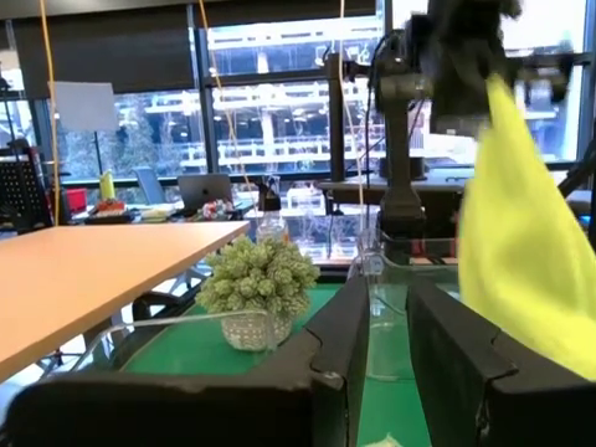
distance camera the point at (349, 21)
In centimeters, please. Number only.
307.6

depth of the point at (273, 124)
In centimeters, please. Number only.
335.8

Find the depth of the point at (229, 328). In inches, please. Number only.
20.5

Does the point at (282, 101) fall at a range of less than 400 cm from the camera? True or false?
True

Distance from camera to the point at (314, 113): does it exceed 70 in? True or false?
True

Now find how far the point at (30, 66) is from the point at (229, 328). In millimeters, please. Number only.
3852

